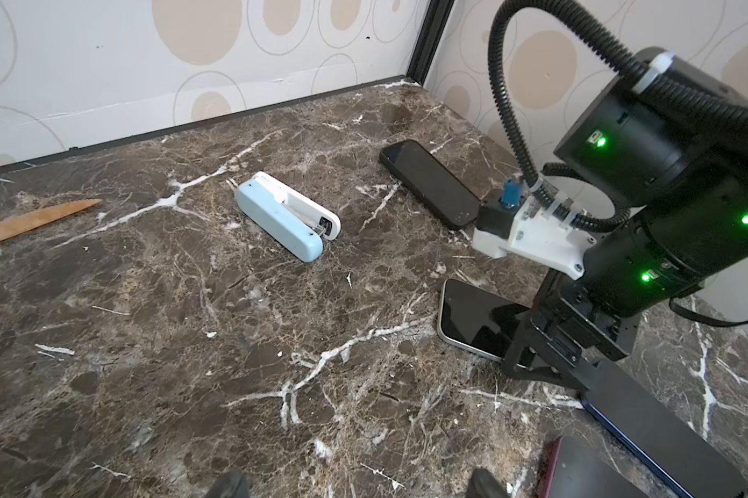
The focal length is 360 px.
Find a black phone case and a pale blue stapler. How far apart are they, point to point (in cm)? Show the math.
Black phone case: pixel (455, 224), depth ≈ 43.6 cm
Pale blue stapler: pixel (293, 219), depth ≈ 34.6 cm
Offset across the image ≈ 17.9 cm
Depth offset = 43.6 - 34.6 = 9.0 cm
Distance = sqrt(offset across the image^2 + depth offset^2) = sqrt(17.9^2 + 9.0^2) = 20.0 cm
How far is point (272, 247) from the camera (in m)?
0.358
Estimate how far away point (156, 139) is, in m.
0.405
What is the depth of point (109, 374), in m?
0.256
